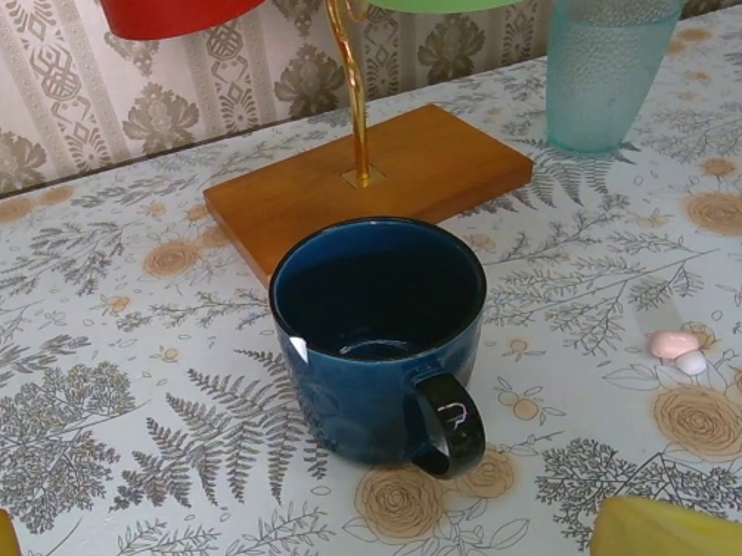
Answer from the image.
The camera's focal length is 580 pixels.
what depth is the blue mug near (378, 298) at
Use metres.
0.294
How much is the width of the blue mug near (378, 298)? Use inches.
3.0
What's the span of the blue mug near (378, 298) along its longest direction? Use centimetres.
11.4
